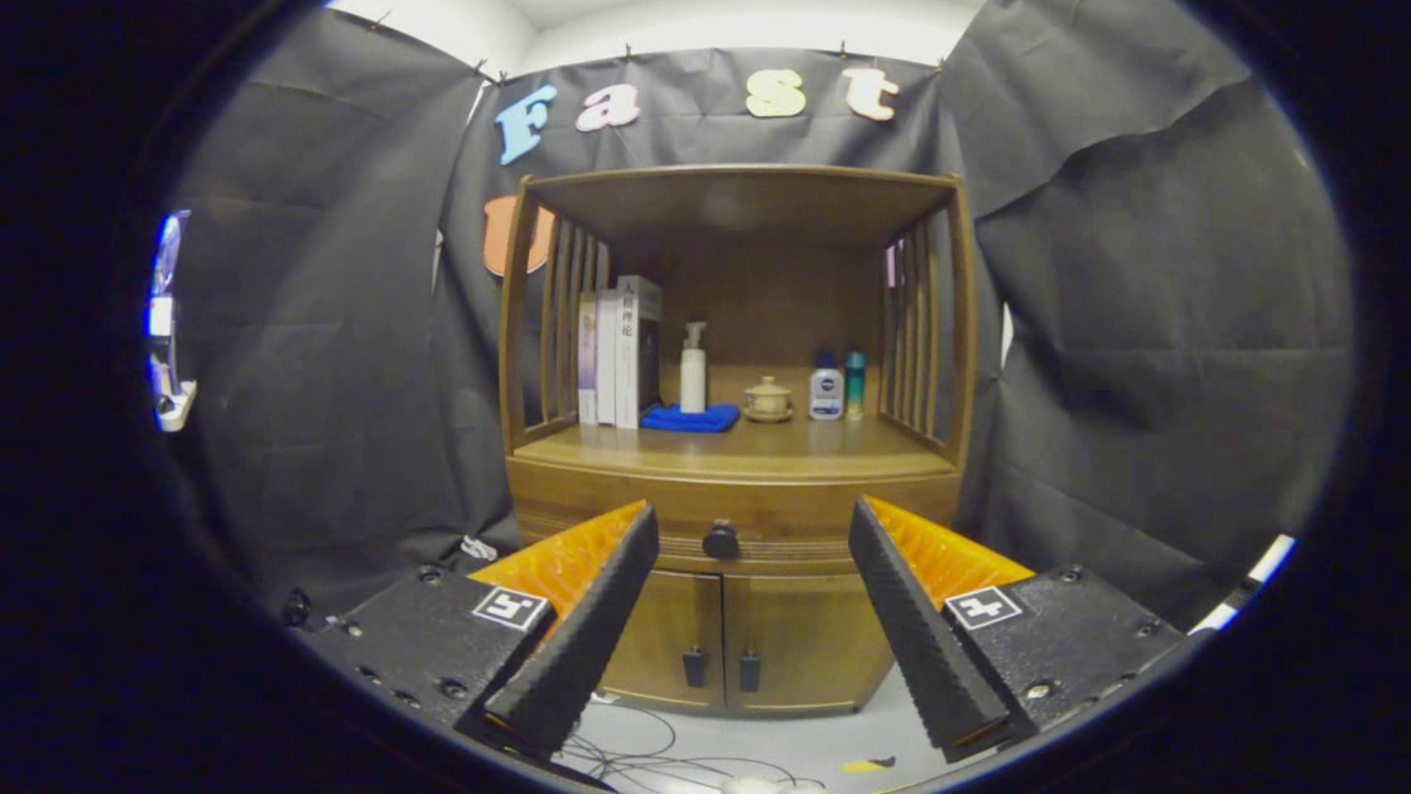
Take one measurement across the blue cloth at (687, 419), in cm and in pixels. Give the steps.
Real span ~ 15.7 cm
Edges: (641, 420), (737, 418)
Span in the image = sqrt((737 - 641)**2 + (420 - 418)**2) = 96 px
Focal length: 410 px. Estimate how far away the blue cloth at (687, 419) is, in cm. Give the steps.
Distance from the camera = focal length * real span / span in the image = 410 * 15.7 / 96 = 67.1 cm
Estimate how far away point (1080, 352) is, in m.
0.643
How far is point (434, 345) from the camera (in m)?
1.001
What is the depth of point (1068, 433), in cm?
66.9
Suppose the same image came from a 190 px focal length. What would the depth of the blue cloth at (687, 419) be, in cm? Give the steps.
Distance from the camera = focal length * real span / span in the image = 190 * 15.7 / 96 = 31.1 cm
